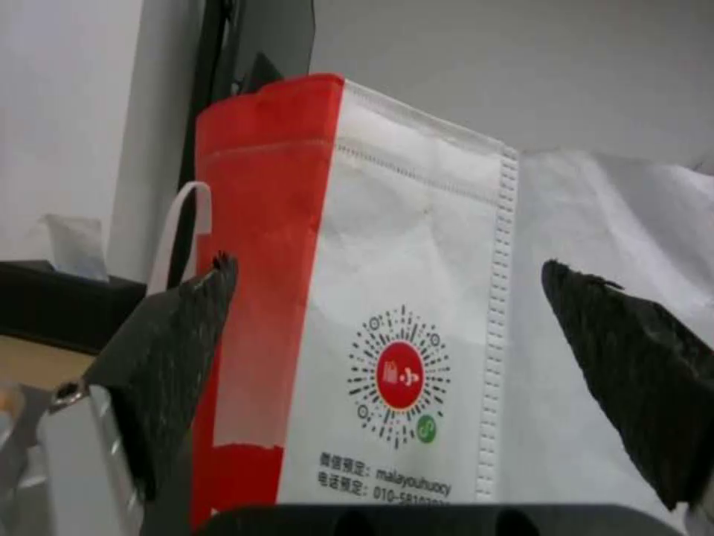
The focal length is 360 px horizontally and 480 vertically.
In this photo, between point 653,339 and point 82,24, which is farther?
point 82,24

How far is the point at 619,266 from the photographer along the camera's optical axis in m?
0.170

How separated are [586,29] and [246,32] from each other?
87.79 inches

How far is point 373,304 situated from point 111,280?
2.441 ft

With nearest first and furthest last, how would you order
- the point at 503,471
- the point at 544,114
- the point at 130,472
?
the point at 130,472
the point at 503,471
the point at 544,114

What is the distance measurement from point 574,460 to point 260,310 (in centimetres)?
15.2

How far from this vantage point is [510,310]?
17.5 cm

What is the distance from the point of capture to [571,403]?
165mm

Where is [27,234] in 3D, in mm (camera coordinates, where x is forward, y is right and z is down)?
(732, -674, -52)

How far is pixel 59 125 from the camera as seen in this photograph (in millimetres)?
730

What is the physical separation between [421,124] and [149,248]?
3.064 feet

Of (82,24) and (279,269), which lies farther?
(82,24)

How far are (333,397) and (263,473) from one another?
40 millimetres

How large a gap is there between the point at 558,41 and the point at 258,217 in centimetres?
253.8

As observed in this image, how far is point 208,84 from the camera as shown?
86.7 centimetres

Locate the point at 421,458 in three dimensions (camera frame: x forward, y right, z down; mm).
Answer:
(158, 28, 63)

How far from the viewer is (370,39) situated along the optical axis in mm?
2061

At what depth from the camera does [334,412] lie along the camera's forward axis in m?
0.158

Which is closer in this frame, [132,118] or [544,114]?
[132,118]

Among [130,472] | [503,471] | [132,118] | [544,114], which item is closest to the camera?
[130,472]

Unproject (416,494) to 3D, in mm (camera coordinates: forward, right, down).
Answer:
(156, 25, 73)

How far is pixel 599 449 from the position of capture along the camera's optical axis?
6.32 inches

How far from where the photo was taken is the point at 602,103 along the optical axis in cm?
212.0
